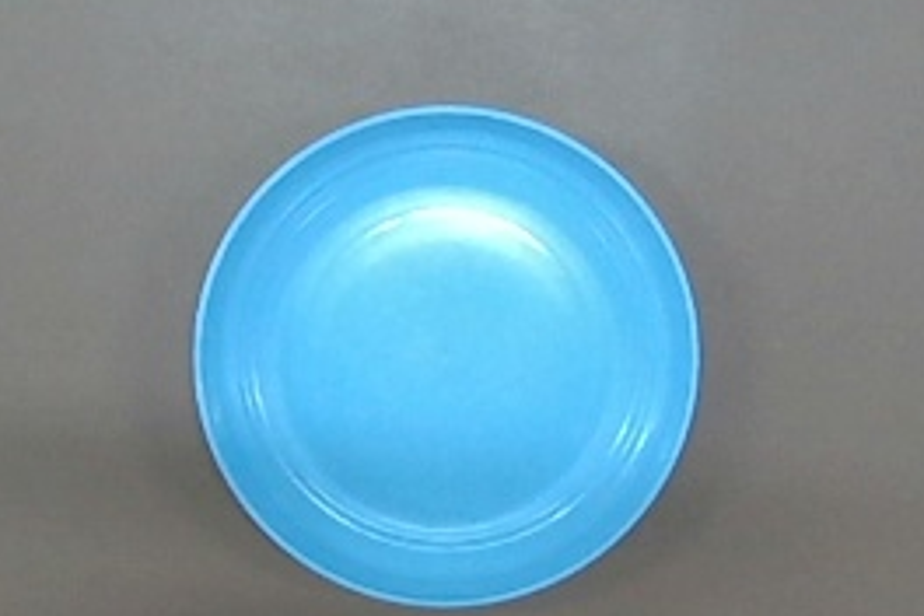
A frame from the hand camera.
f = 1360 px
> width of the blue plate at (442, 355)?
Roughly 7.8 in
